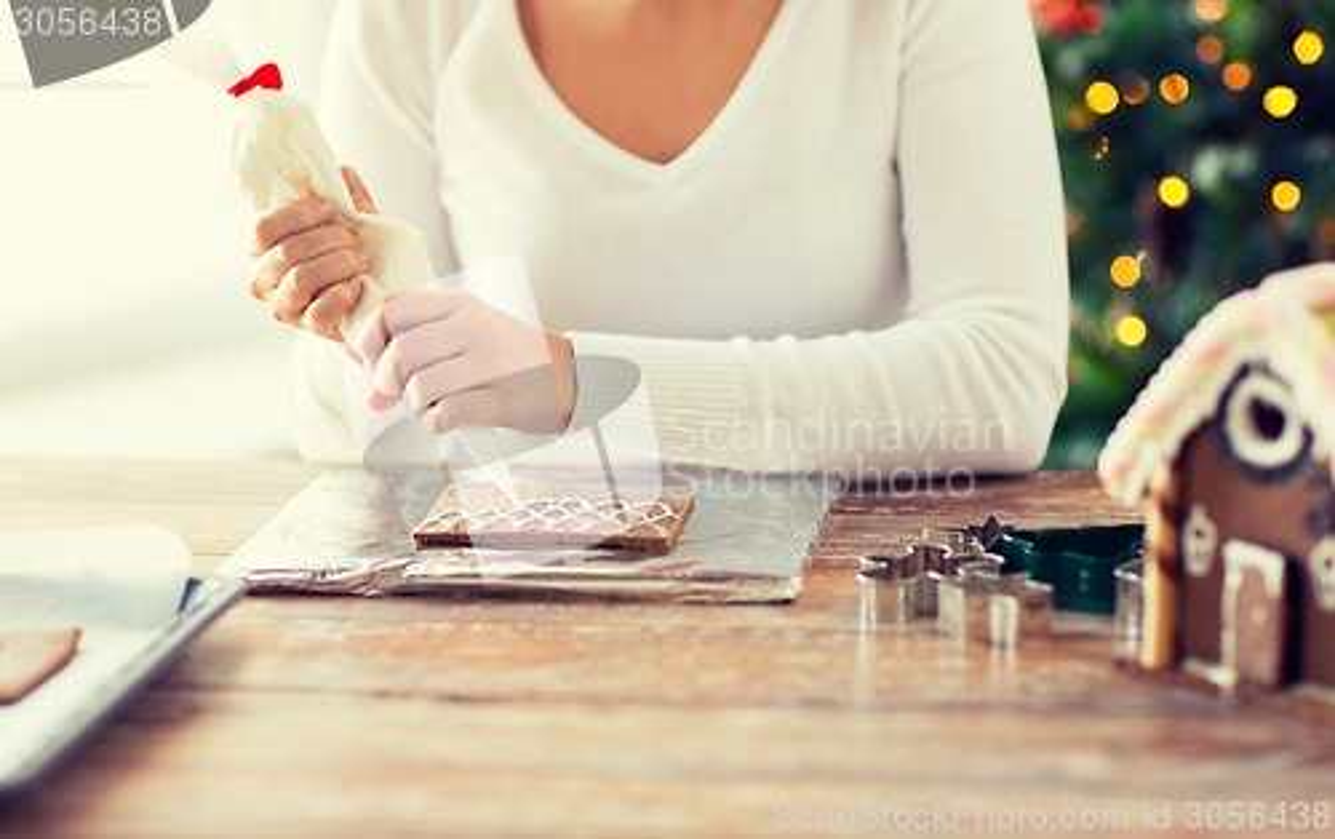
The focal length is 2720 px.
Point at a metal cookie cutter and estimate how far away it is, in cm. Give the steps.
Position in the image: (994, 607)
Endpoints: (941, 605), (1050, 610)
Size in the image = √((1050 - 941)² + (610 - 605)²) = 109 px
Actual size ≈ 5.0 cm
Distance from the camera = focal length · actual size / size in the image = 2720 · 5.0 / 109 = 124.8 cm
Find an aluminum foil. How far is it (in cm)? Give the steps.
Position in the image: (391, 509)
Endpoints: (220, 573), (818, 535)
Size in the image = √((818 - 220)² + (573 - 535)²) = 599 px
Actual size ≈ 30.1 cm
Distance from the camera = focal length · actual size / size in the image = 2720 · 30.1 / 599 = 136.7 cm
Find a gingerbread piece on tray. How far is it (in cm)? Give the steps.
Position in the image: (556, 519)
Endpoints: (415, 530), (690, 514)
Size in the image = √((690 - 415)² + (530 - 514)²) = 275 px
Actual size ≈ 13.9 cm
Distance from the camera = focal length · actual size / size in the image = 2720 · 13.9 / 275 = 137.5 cm
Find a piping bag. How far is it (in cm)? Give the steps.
Position in the image: (303, 172)
Endpoints: (196, 33), (516, 498)
Size in the image = √((516 - 196)² + (498 - 33)²) = 564 px
Actual size ≈ 29.1 cm
Distance from the camera = focal length · actual size / size in the image = 2720 · 29.1 / 564 = 140.3 cm
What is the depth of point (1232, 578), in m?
1.145
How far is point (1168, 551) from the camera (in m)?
1.169
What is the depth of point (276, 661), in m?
1.219
